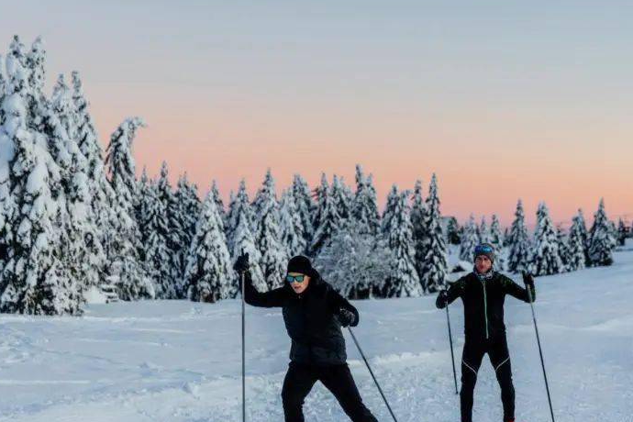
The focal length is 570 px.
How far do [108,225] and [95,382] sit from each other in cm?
2502

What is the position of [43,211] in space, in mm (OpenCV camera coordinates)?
(-10402, 72, 22790)

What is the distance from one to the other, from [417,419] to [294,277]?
3.48 metres

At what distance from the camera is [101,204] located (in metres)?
31.4

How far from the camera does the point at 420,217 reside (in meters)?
55.4

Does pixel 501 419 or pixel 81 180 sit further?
pixel 81 180

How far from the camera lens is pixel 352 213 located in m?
60.7

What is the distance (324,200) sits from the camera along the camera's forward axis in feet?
186

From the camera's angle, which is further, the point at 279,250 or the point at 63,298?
the point at 279,250

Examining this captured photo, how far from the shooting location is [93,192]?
3074 centimetres

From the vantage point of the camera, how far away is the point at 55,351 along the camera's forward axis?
1276 centimetres

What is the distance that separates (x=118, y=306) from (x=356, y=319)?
24.3m

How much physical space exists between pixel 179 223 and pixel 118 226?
15.6 metres

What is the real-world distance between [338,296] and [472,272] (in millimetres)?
1870

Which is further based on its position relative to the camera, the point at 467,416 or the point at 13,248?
the point at 13,248

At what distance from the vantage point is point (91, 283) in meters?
28.5

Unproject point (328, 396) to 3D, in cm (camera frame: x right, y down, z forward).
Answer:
(21, 301, 900)

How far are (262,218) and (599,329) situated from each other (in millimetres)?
32991

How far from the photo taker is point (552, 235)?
6231cm

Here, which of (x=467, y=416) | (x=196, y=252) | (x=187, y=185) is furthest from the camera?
(x=187, y=185)

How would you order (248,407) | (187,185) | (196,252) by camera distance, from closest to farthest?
(248,407)
(196,252)
(187,185)

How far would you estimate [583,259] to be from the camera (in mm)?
71346

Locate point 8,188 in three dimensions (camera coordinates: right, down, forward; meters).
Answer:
(-11.51, -0.79, 22.54)
